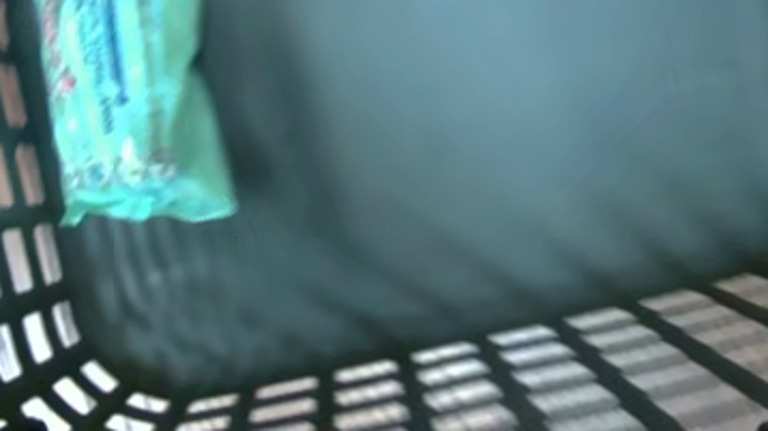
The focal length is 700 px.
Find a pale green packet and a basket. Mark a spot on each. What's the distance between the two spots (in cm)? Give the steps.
Pale green packet: pixel (138, 138), depth ≈ 29.1 cm
Basket: pixel (415, 384), depth ≈ 28.8 cm
Offset across the image ≈ 15.4 cm
Depth offset = 29.1 − 28.8 = 0.3 cm
Distance = √(offset across the image² + depth offset²) = √(15.4² + 0.3²) = 15.4 cm
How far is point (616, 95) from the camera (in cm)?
33.9
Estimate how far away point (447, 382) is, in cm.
28.3
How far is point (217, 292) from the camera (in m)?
0.33
